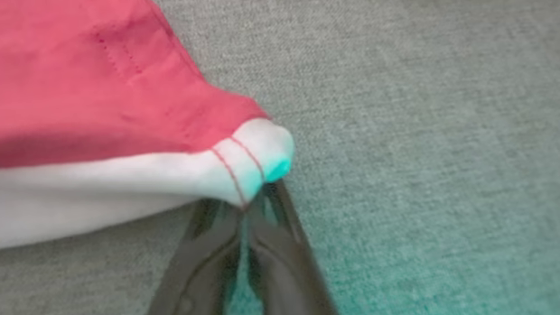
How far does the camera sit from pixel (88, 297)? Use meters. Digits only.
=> 0.092
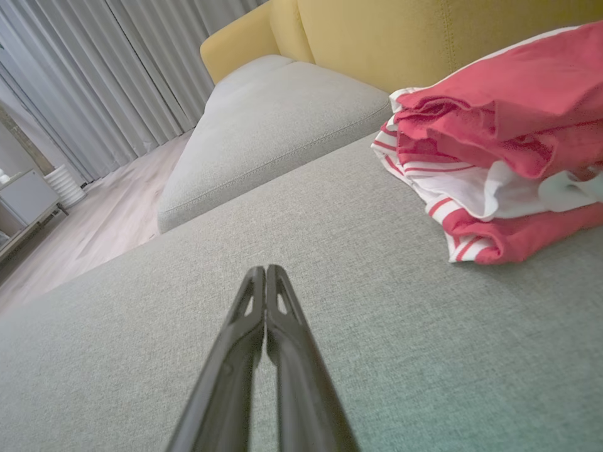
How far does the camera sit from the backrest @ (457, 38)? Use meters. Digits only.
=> 0.497
